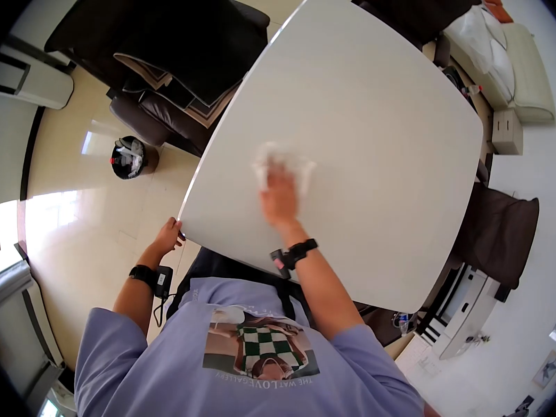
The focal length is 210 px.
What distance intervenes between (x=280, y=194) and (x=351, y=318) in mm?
313

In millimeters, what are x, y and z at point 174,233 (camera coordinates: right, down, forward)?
(-254, 61, 475)

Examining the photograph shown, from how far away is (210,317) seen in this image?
25.3 centimetres

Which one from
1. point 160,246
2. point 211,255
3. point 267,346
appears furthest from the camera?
point 211,255

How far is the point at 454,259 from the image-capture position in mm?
712

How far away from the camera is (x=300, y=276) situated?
42.7cm

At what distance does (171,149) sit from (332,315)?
1.263 meters

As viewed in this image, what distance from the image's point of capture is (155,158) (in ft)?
3.770

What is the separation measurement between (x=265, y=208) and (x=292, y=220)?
2.72 inches

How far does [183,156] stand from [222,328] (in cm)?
119.1

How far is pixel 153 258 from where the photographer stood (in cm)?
40.3

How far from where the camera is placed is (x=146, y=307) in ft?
1.066

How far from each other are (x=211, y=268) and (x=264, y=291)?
16.4 cm

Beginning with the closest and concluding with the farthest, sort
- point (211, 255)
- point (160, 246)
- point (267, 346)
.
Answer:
point (267, 346), point (160, 246), point (211, 255)

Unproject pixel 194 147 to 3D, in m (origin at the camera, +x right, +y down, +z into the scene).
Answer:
(-0.321, -0.232, 0.749)

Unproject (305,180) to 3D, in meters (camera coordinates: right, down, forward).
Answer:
(0.067, -0.071, 0.527)

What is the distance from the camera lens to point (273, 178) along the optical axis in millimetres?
508

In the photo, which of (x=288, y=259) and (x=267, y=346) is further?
(x=288, y=259)

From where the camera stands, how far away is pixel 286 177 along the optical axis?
0.517m

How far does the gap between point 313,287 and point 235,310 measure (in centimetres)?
16.0

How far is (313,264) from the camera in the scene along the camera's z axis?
1.350 feet
